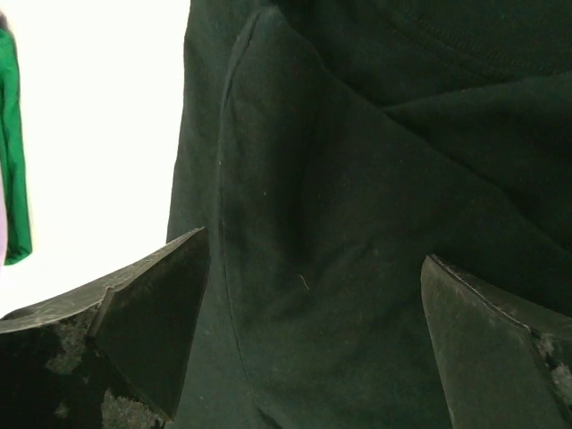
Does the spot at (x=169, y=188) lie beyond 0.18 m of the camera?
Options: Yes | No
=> Yes
